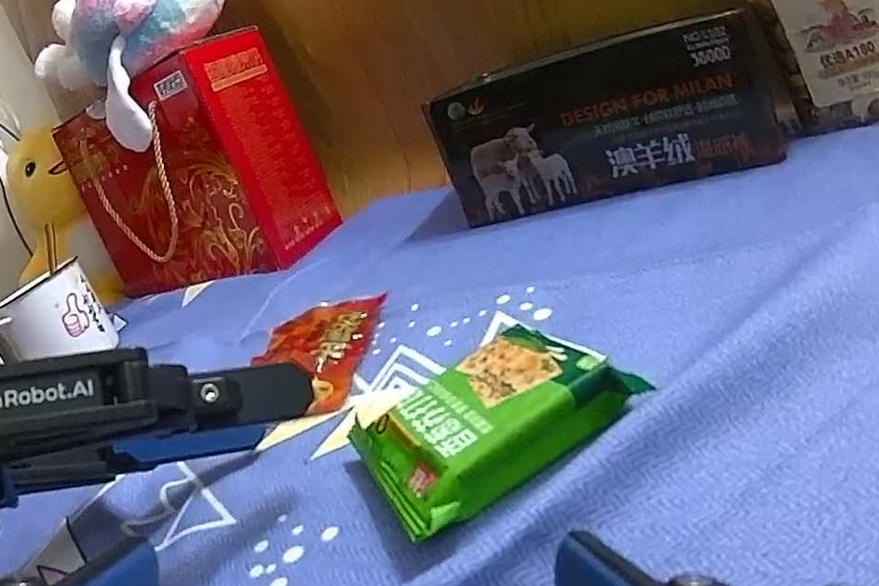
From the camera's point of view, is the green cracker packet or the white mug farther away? the white mug
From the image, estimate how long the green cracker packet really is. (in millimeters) 73 mm
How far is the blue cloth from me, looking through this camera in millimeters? 145 mm
